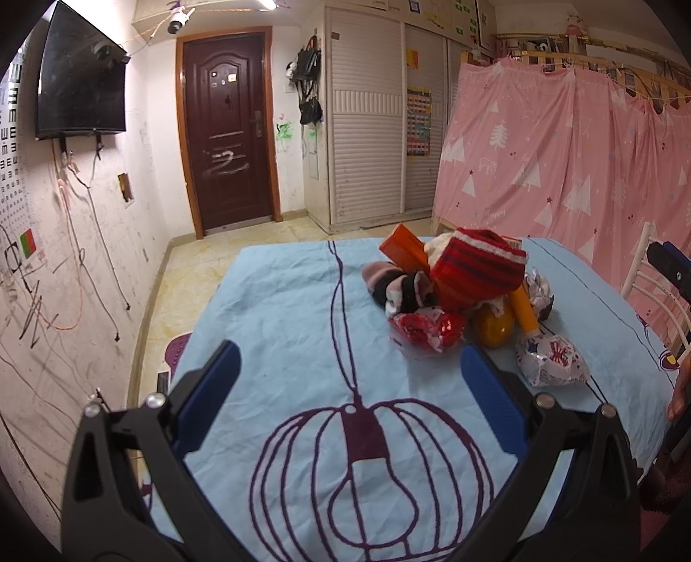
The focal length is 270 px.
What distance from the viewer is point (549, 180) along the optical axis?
1.137 metres

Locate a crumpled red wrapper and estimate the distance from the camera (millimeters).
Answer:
(425, 331), 174 millimeters

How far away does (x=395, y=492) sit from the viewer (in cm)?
11.0

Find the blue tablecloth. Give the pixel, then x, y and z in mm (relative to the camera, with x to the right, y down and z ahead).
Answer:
[276,303], at (-75, 31, 267)

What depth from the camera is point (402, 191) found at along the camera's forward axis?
2415 millimetres

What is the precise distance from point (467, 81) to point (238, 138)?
2.014 meters

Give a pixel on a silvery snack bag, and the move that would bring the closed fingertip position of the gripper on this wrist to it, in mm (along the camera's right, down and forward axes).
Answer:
(550, 361), offset (150, 31, 18)

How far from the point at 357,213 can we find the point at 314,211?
0.436 meters

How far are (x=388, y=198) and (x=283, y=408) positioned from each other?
2395mm

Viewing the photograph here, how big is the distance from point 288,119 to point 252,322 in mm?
2489

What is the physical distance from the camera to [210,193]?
221.4 cm

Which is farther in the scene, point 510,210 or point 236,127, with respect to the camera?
point 236,127

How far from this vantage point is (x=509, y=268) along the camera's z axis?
168mm

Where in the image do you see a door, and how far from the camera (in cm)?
(229,134), 203.9 cm

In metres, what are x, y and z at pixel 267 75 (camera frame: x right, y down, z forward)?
(-0.744, -1.799, 1.850)

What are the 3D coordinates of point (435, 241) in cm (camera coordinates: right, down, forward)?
(7.3, -2.7, 21.8)

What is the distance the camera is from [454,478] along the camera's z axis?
113 millimetres

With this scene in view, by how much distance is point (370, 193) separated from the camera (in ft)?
7.455

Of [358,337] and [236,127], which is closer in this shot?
[358,337]

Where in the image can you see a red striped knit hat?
[474,268]

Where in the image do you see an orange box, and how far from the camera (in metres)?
(403,253), 0.232 metres

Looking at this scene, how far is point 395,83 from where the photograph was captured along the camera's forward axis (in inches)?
72.61
